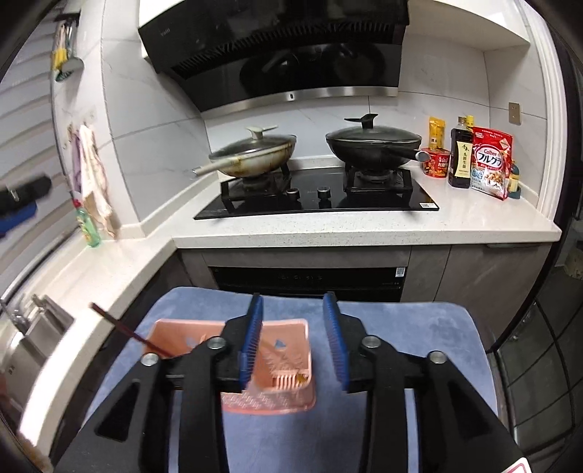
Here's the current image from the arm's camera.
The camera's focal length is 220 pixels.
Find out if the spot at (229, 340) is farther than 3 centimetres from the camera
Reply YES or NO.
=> YES.
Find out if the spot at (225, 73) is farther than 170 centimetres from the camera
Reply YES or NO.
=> NO.
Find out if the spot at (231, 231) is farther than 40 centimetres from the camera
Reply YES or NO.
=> YES.
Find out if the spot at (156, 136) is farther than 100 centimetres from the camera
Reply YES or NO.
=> NO.
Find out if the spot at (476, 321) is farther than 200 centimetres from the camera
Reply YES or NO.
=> NO.
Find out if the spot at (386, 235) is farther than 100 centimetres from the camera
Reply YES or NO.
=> NO.
